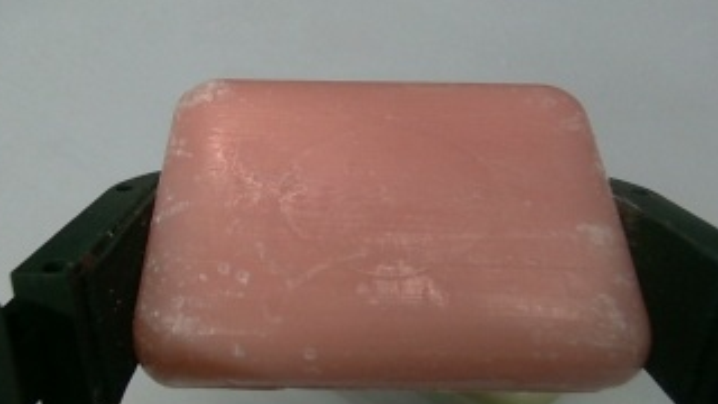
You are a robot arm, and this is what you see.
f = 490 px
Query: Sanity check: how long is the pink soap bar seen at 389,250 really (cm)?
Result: 7.1
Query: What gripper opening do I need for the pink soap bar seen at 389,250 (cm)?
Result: 4.9
